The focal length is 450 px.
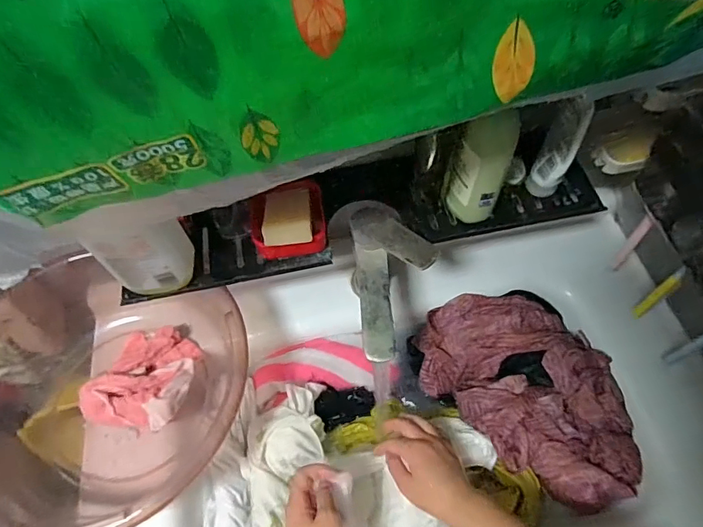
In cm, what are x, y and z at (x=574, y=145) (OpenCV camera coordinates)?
(24.0, -12.8, 49.1)

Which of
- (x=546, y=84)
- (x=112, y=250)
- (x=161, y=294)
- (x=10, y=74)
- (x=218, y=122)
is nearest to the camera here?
(x=10, y=74)

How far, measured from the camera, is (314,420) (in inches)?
23.30

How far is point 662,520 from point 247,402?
55.4cm

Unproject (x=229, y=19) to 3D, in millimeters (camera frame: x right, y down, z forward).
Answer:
(-55, -111, 206)

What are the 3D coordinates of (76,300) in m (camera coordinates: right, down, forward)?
(-0.398, 0.054, 0.659)

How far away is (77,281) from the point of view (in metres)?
0.641

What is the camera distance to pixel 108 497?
562 mm

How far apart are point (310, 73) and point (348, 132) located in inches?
2.42

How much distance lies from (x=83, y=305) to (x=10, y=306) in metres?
0.095

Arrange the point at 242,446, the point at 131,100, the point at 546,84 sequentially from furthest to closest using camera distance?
1. the point at 242,446
2. the point at 546,84
3. the point at 131,100

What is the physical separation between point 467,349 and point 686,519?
0.319 m

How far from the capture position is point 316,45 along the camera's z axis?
23.0 cm

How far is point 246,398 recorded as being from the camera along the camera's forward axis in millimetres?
643

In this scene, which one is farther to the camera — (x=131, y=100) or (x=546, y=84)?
(x=546, y=84)

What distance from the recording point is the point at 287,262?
555 mm

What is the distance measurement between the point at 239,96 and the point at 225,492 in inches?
20.33

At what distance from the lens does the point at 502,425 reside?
0.571m

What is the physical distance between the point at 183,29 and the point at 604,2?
225 mm

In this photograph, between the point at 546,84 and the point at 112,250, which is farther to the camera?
the point at 112,250

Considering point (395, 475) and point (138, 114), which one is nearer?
point (138, 114)

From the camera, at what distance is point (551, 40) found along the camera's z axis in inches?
10.62

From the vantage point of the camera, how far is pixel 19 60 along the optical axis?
0.191 meters
